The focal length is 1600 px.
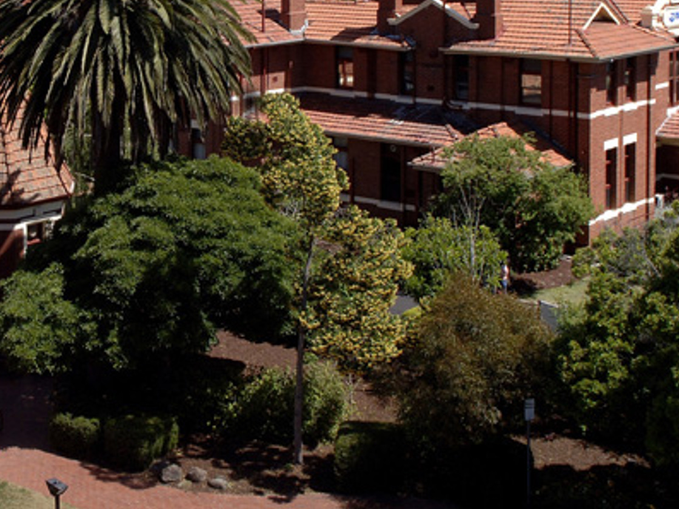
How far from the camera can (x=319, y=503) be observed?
31.3m

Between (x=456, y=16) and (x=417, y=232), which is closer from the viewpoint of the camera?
(x=417, y=232)

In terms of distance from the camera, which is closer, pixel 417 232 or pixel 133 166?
pixel 133 166

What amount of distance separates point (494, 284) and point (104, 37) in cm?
1169

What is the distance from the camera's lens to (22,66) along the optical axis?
3426cm

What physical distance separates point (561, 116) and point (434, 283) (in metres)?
13.4

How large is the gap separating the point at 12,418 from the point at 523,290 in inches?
711

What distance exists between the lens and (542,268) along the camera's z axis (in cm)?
4840

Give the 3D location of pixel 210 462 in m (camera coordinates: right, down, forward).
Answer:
(-2.65, 4.30, 32.88)

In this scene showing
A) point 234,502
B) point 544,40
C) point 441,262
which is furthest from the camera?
point 544,40

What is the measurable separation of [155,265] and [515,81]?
72.9 feet

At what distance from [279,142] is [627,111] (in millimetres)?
19929

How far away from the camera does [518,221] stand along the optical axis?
156 feet

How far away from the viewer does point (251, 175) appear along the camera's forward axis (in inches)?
1360

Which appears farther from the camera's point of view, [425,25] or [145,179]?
[425,25]

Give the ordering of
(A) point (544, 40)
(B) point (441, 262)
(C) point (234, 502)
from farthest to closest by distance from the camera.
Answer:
(A) point (544, 40) > (B) point (441, 262) > (C) point (234, 502)

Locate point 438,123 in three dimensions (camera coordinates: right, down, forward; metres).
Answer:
(3.14, -4.20, 52.13)

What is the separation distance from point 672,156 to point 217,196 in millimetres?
28269

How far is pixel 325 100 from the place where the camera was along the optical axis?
5605cm

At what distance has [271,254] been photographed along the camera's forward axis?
107ft

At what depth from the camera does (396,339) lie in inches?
1250

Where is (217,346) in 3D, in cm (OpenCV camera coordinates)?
(-303, 230, 3995)

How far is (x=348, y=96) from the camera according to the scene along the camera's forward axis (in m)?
56.0
